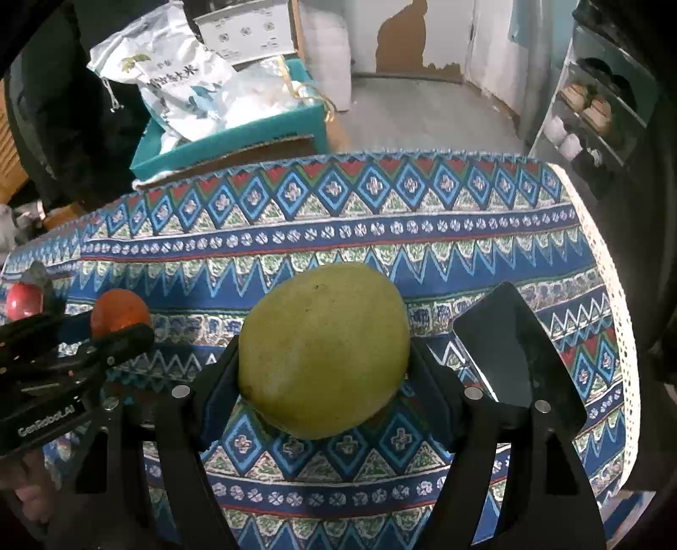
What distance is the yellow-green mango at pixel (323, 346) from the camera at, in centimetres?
8
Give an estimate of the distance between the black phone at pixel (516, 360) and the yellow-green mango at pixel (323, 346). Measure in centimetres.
16
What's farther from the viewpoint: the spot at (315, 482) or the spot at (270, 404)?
spot at (315, 482)
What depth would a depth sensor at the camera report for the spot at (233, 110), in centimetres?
36
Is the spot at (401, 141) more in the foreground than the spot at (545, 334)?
no
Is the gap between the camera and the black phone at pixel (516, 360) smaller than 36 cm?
yes
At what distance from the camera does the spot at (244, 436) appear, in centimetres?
15
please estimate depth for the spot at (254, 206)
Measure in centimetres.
22
